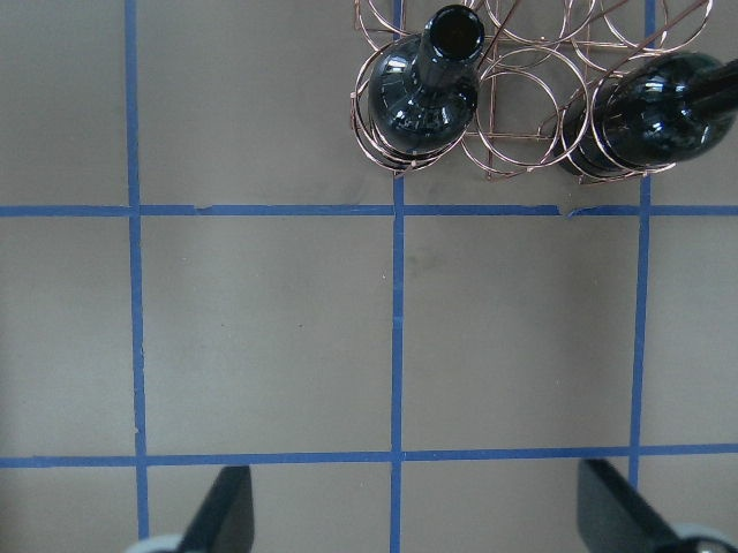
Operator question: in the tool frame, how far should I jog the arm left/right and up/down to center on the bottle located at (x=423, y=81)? Right by 1.6 cm and up by 15.2 cm
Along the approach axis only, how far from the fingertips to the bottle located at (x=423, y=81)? 14.3 cm
